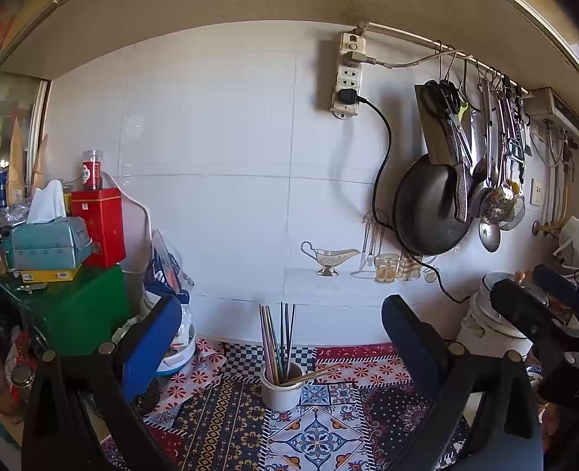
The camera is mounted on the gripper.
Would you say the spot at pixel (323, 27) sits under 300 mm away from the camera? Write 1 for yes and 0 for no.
0

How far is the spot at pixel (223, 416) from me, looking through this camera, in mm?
roughly 384 mm

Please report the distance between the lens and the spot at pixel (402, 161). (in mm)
roughly 472 mm

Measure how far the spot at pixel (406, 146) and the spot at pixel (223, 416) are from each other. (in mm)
roughly 699 mm

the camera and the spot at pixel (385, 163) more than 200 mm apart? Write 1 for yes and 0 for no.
1

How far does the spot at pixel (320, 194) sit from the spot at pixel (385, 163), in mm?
roughly 159 mm

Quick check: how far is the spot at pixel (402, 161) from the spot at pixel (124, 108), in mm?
roughly 687 mm

